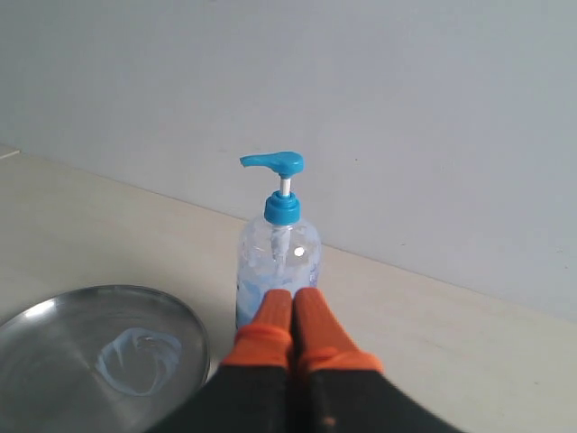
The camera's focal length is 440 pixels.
real distance the spot at pixel 182,184 to the bottle at pixel 278,262 ... 48 cm
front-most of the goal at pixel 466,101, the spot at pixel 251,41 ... not in the image
plate position in the image ... 54,362
